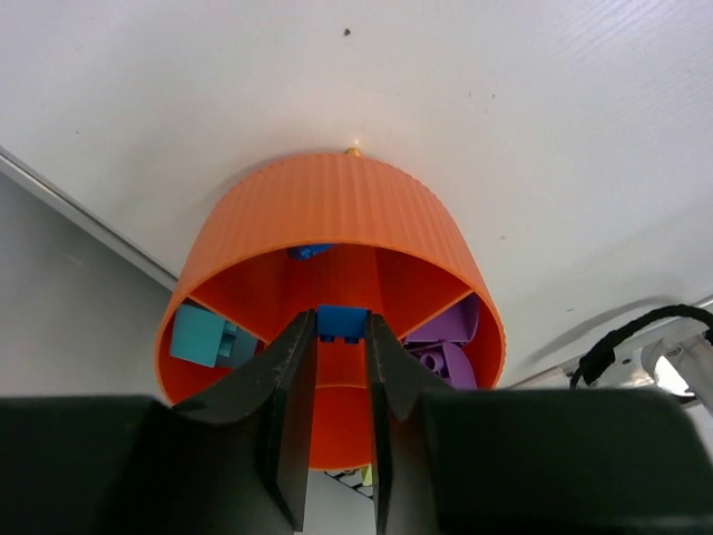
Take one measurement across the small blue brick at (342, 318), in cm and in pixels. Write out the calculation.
Physical size: about 1.0 cm
Endpoints: (341, 338), (343, 307)
Size in the image = sqrt((343 - 341)^2 + (338 - 307)^2) = 31 px
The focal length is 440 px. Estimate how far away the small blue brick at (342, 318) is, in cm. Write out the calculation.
Depth = focal length * physical size / size in the image = 440 * 1.0 / 31 = 14.2 cm
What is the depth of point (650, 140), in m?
0.23
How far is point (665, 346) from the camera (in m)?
0.32
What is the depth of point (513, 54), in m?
0.20
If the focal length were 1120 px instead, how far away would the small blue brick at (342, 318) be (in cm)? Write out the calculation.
Depth = focal length * physical size / size in the image = 1120 * 1.0 / 31 = 36.1 cm
